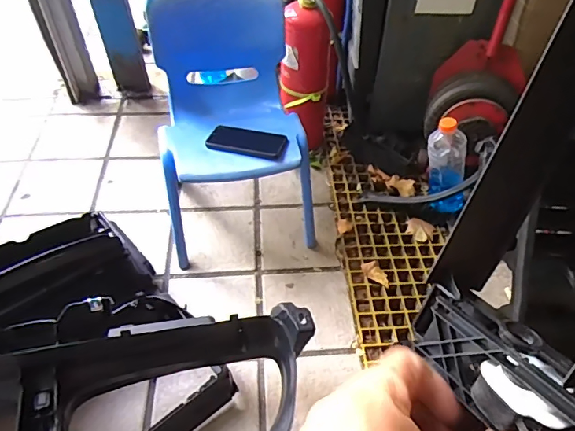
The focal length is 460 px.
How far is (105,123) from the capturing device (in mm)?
1497

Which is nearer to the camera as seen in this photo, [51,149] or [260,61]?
[260,61]

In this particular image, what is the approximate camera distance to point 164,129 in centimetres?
102.5

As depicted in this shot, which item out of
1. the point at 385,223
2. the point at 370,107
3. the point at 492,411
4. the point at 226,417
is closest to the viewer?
the point at 492,411

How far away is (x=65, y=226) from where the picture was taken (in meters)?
1.004

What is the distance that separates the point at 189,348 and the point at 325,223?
0.503 m

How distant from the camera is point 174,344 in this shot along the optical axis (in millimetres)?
845

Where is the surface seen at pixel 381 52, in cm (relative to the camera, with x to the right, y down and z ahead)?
(26.3, -45.4, 126.9)

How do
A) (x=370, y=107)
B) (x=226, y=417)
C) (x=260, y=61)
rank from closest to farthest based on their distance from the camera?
(x=226, y=417) → (x=260, y=61) → (x=370, y=107)

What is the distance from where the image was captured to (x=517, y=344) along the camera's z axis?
0.898 feet

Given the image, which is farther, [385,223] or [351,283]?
[385,223]

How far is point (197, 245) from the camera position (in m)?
1.170

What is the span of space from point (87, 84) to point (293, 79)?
0.723 meters

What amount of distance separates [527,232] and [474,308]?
0.535m

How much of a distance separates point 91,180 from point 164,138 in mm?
421

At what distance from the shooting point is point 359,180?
4.410ft

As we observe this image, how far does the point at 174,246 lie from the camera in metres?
1.133

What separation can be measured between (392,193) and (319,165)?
23.0 centimetres

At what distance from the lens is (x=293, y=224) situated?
1223mm

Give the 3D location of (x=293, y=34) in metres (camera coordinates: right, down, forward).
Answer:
(0.015, -0.459, 1.168)

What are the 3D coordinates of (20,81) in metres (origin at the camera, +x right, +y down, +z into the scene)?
(-0.887, -0.448, 1.602)

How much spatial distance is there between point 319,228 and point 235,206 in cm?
24.1

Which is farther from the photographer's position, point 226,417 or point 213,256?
point 213,256
